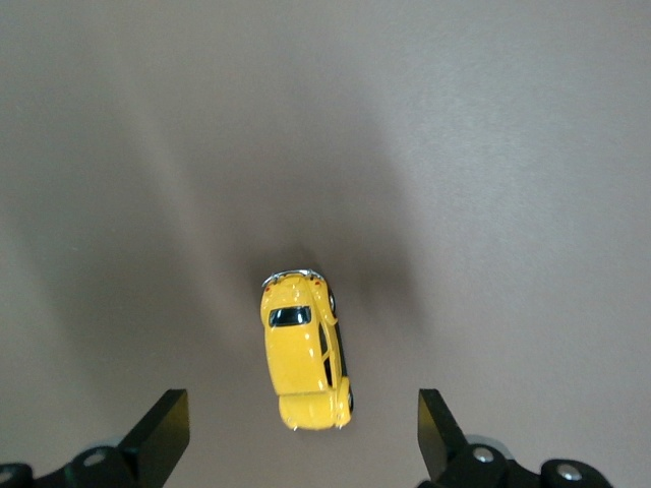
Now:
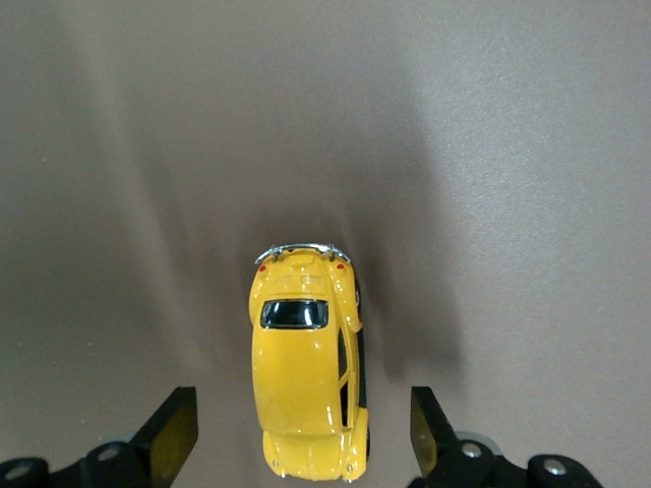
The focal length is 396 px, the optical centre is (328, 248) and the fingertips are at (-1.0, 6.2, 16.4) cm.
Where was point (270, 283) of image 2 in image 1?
[273, 298]
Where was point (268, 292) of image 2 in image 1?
[272, 304]
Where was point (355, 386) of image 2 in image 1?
[335, 360]
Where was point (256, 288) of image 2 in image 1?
[265, 302]
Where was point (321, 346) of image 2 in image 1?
[309, 335]
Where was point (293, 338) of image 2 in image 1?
[291, 332]
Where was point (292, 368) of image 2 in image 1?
[292, 352]
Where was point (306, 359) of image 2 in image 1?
[300, 346]
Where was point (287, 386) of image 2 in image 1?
[290, 365]
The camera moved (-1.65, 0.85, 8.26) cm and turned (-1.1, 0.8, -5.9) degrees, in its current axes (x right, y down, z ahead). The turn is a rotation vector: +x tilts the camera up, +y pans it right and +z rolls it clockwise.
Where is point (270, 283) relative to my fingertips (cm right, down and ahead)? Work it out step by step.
Match in image 1: (273, 298)
Lens distortion: small
Corrected for the turn = (273, 298) rotated by (1.1, -0.8, 5.9) degrees = (263, 284)
Disparity in x = 263 - 270 = -7 px, too small to triangulate
Depth ≈ 15.6 cm
Right of the camera = (x - centre x) · depth / focal length = (270 - 328) · 15.6 / 396 = -2.3 cm
Down from the camera = (y - centre y) · depth / focal length = (283 - 248) · 15.6 / 396 = 1.4 cm
From the fingertips = (right, down, depth) - fingertips = (-2.3, 1.4, 15.6) - (-1.0, 6.2, 16.4) = (-1.3, -4.8, -0.8) cm
Between the fingers? no
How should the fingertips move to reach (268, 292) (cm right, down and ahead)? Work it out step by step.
Match in image 1: (272, 304)
Lens distortion: small
Corrected for the turn = (272, 304) rotated by (1.1, -0.8, 5.9) degrees = (261, 290)
Disparity in x = 261 - 268 = -7 px, too small to triangulate
Depth ≈ 15.4 cm
Right of the camera = (x - centre x) · depth / focal length = (268 - 328) · 15.4 / 396 = -2.3 cm
Down from the camera = (y - centre y) · depth / focal length = (292 - 248) · 15.4 / 396 = 1.7 cm
From the fingertips = (right, down, depth) - fingertips = (-2.3, 1.7, 15.4) - (-1.0, 6.2, 16.4) = (-1.3, -4.5, -1.0) cm
Between the fingers? no
